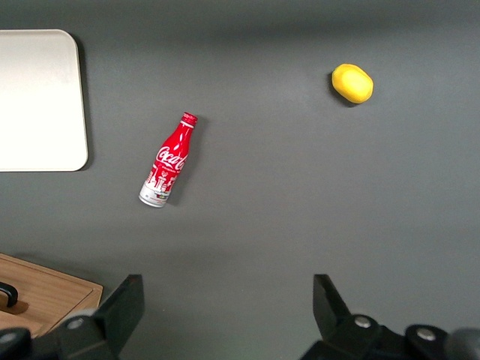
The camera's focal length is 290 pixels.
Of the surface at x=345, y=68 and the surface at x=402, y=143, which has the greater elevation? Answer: surface at x=345, y=68
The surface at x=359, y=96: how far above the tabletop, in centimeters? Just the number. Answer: 3.3
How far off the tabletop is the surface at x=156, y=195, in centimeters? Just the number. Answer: 3.9
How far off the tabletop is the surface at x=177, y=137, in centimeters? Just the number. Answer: 4.4
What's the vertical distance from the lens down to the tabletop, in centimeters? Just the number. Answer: 57.1
